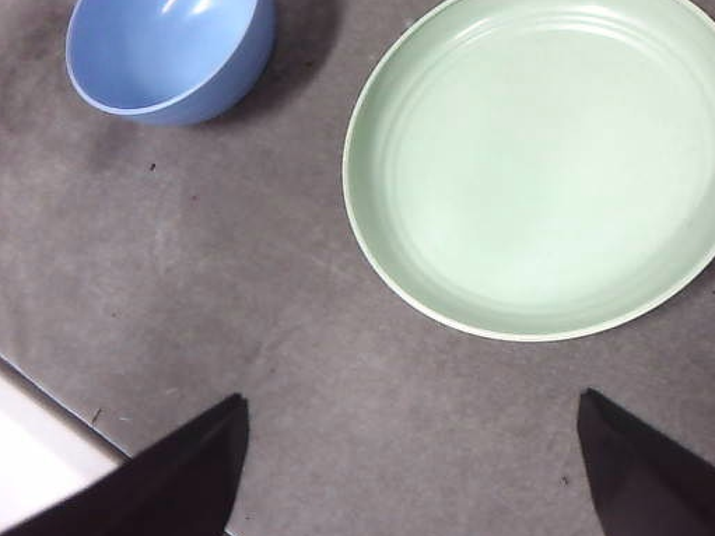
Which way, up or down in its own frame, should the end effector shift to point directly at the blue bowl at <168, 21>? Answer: It's up.
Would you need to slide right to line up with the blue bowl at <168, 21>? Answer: No
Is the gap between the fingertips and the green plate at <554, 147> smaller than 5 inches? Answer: No
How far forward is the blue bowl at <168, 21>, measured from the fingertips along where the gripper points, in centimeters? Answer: Around 35.6 centimeters forward.
